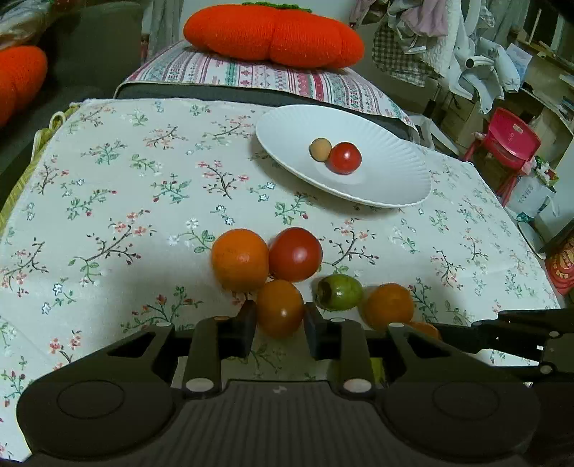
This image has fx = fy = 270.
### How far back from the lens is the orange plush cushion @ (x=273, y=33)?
13.0 inches.

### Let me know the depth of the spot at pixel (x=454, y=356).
2.5 inches.

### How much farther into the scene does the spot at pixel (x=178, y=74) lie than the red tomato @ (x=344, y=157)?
2.1 inches.

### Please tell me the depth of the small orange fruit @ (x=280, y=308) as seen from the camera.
5.7 inches.

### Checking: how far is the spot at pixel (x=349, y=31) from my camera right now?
15.0 inches.

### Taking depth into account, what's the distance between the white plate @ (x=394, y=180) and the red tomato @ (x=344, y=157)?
2.7 inches.

